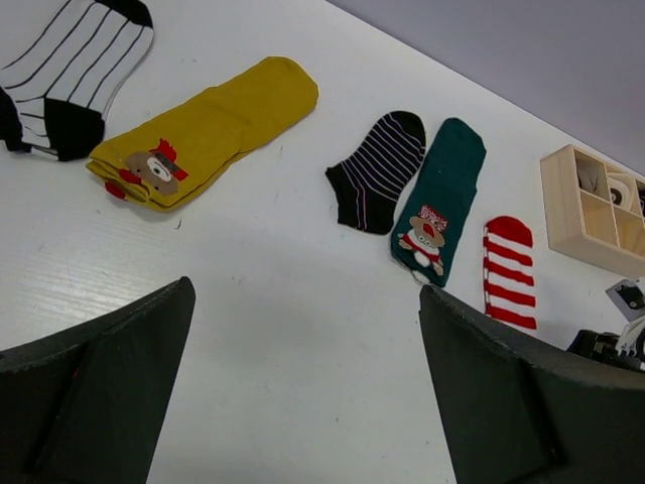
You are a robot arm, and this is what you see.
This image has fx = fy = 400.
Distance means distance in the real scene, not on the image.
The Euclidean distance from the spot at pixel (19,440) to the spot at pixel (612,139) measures 35.2 inches.
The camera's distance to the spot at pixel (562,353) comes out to 3.4 inches.
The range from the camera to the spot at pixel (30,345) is 3.4 inches.
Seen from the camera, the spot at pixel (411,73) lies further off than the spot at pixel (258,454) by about 9.3 inches.
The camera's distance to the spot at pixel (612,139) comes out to 27.9 inches.
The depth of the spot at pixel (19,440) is 2.6 inches.
